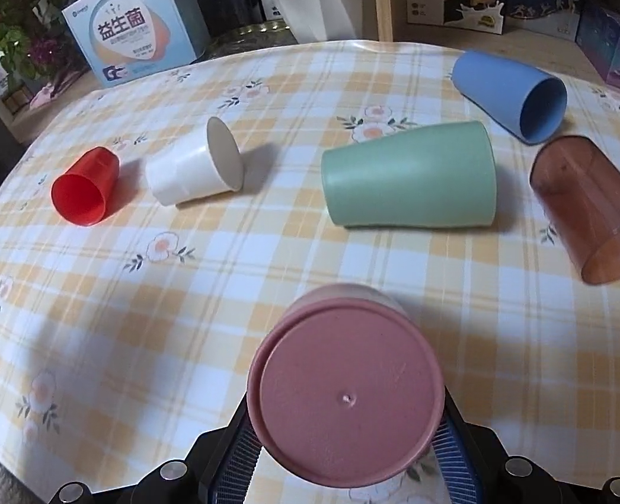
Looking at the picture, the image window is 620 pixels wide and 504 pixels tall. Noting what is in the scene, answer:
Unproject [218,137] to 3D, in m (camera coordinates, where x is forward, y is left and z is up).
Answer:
(0.279, 0.074, 0.093)

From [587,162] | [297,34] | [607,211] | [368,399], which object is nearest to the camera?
[368,399]

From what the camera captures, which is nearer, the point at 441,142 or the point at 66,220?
the point at 441,142

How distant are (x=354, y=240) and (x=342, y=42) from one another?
13.33 inches

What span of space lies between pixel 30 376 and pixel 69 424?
3.05 inches

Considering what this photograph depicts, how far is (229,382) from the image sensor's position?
209 millimetres

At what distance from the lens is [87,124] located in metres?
0.511

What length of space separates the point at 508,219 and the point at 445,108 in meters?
0.152

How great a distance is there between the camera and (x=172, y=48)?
0.588m

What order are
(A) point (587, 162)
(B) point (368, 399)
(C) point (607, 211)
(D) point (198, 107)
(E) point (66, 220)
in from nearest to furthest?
(B) point (368, 399) < (C) point (607, 211) < (A) point (587, 162) < (E) point (66, 220) < (D) point (198, 107)

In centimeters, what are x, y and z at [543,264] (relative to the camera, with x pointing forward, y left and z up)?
(21.5, -15.9, -0.3)

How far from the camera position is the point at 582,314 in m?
0.189

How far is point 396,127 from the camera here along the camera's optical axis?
1.065 ft

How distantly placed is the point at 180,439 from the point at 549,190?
0.293 m

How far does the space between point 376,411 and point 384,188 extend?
157mm

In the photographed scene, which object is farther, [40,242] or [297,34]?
[297,34]

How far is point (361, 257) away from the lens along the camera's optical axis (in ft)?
0.801

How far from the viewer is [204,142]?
0.847 ft

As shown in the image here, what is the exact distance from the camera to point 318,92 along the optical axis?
38.5 cm

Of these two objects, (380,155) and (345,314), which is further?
(380,155)

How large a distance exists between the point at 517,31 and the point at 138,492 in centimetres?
78.4

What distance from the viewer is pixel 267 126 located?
35.9cm

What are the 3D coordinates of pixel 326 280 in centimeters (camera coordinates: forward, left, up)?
(23.7, -1.1, -1.9)
